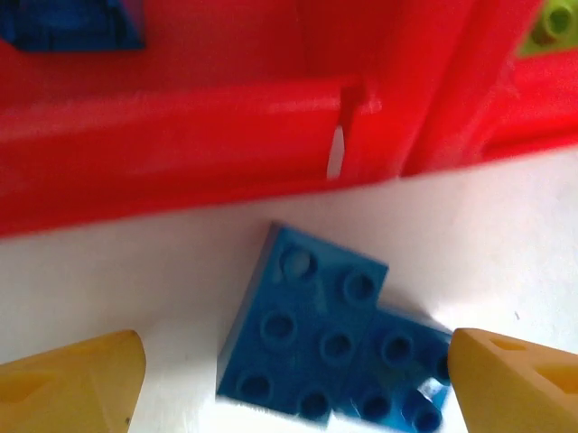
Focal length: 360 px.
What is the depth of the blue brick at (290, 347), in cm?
9.2
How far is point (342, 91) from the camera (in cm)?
6.2
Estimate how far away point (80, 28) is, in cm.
9.0
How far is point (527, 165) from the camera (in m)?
0.122
